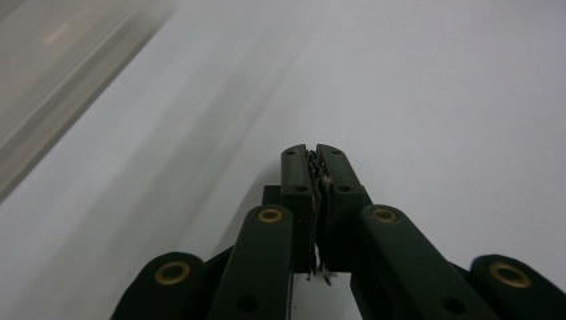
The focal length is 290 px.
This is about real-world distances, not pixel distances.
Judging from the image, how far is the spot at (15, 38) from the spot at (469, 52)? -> Around 21.3 cm.
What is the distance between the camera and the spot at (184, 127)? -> Around 11.9 cm.
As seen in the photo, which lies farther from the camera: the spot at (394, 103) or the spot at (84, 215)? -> The spot at (394, 103).
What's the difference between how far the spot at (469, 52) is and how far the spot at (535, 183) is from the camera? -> Around 2.3 cm.
